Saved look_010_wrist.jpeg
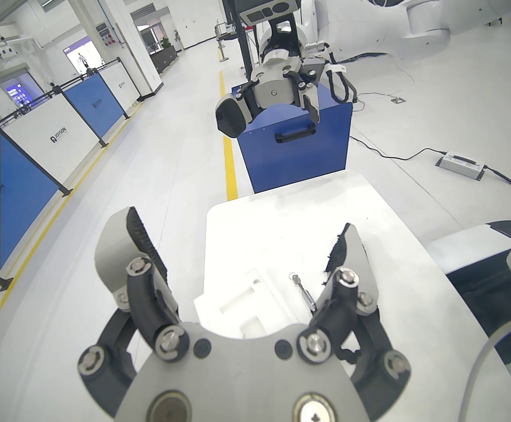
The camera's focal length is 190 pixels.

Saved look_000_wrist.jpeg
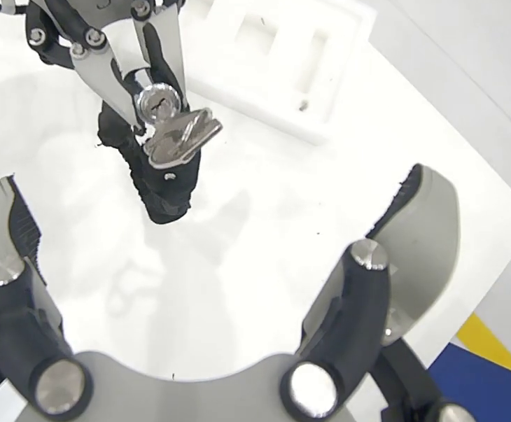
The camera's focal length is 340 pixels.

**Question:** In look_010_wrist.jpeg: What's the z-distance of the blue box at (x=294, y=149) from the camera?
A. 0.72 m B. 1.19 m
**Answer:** A. 0.72 m

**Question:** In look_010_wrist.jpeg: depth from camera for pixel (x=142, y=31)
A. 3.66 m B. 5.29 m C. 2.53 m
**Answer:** B. 5.29 m

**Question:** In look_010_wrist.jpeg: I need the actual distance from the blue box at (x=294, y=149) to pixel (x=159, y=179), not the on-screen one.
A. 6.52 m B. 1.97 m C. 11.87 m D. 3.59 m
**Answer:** B. 1.97 m

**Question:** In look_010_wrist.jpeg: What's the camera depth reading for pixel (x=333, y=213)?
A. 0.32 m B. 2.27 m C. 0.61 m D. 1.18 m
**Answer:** C. 0.61 m

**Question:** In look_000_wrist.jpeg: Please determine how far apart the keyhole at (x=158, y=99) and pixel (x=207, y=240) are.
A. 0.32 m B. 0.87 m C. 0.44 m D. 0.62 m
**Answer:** A. 0.32 m

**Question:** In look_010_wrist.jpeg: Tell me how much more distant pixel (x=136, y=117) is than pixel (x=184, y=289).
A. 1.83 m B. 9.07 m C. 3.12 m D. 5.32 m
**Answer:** C. 3.12 m

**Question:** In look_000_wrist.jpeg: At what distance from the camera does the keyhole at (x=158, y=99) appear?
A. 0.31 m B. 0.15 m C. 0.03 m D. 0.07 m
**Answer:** B. 0.15 m

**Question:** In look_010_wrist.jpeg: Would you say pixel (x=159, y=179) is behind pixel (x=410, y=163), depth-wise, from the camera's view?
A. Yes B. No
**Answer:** A. Yes

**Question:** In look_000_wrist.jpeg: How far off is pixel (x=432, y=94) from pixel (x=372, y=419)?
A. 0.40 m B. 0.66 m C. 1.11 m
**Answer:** C. 1.11 m

